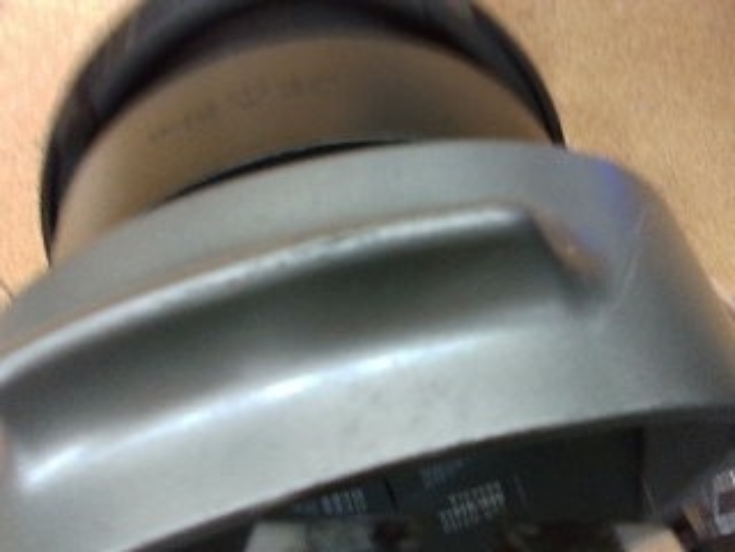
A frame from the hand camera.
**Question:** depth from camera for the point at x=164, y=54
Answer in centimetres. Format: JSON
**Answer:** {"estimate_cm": 14.3}

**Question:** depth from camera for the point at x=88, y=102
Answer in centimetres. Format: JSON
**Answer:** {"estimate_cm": 14.1}

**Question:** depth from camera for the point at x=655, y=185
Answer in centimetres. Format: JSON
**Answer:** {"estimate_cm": 48.6}

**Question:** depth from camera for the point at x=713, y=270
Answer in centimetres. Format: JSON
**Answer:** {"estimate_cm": 52.8}

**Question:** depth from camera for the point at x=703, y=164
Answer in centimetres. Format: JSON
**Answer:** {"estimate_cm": 48.3}

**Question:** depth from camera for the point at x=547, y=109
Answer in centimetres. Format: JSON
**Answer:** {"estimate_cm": 16.1}

